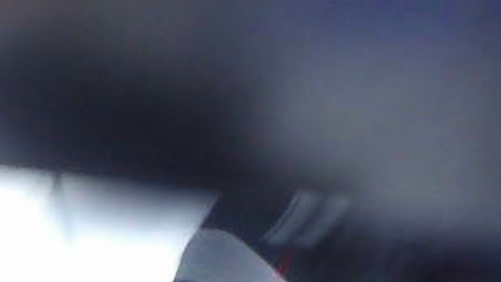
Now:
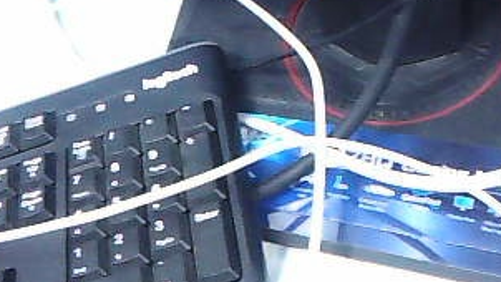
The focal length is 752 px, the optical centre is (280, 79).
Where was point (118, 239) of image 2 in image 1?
out of view
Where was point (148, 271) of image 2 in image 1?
out of view
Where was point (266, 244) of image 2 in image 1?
out of view
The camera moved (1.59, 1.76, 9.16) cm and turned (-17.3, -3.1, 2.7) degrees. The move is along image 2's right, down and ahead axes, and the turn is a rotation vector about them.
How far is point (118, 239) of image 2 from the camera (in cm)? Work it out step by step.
Same point in image 1: out of view, so can't triangulate
Depth ≈ 32.6 cm
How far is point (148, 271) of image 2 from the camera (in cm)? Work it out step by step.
Same point in image 1: out of view, so can't triangulate
Depth ≈ 31.6 cm
